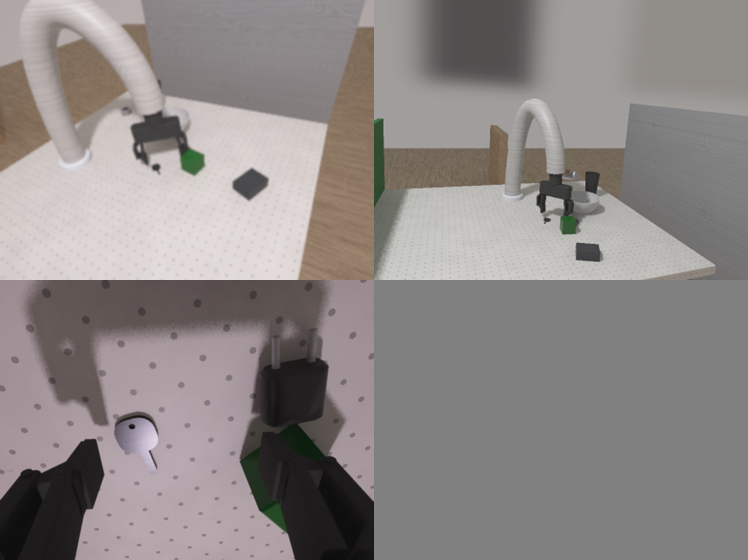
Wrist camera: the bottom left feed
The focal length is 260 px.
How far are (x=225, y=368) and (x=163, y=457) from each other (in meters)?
0.07

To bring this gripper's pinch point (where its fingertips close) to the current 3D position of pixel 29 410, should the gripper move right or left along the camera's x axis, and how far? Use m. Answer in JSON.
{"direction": "left", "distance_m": 0.089}

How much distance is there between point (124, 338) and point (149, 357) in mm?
16

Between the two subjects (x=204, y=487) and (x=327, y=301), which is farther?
(x=204, y=487)

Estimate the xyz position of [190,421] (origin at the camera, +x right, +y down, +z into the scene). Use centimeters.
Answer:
(0.2, 0.1, 16.4)

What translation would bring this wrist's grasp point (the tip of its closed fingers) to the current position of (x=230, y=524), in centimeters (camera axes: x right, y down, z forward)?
(4.0, 7.0, 7.5)

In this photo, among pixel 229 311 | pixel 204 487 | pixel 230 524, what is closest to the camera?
pixel 229 311

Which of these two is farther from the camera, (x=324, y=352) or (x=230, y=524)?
(x=230, y=524)

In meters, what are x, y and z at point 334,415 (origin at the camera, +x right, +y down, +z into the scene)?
(0.097, -0.003, 0.171)

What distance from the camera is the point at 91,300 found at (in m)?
0.12

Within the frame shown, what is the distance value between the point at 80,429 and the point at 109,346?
0.06 m

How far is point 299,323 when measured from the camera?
0.454 ft

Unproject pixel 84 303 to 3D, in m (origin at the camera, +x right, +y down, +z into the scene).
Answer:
(-0.049, -0.056, 0.126)

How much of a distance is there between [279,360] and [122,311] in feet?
0.28

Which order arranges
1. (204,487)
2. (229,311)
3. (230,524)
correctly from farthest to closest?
(230,524)
(204,487)
(229,311)

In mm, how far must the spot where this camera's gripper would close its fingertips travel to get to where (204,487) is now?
62

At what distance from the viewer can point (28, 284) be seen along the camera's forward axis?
0.12 metres

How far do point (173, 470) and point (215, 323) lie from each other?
0.10m

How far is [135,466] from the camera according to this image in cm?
17.9

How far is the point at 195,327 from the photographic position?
135 millimetres

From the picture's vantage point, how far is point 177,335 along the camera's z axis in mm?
137

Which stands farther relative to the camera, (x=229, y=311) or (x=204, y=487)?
(x=204, y=487)

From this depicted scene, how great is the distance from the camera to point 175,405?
0.517 feet

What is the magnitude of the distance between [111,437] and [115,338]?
0.06 meters

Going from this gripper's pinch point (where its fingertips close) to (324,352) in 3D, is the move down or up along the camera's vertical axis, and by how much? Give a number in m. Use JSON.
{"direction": "up", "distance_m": 0.058}

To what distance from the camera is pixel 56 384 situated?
14.5cm

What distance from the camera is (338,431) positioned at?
0.18 m
